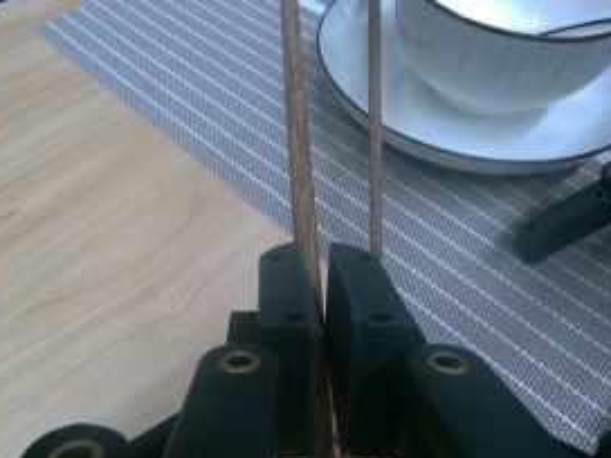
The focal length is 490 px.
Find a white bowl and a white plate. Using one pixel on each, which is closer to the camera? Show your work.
White bowl: at (499, 72), depth ≈ 21.2 cm
White plate: at (537, 140), depth ≈ 25.5 cm
Comparison: 21.2 < 25.5
Answer: white bowl
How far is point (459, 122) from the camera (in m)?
0.26
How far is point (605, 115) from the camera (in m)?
0.26
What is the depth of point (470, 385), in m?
0.07
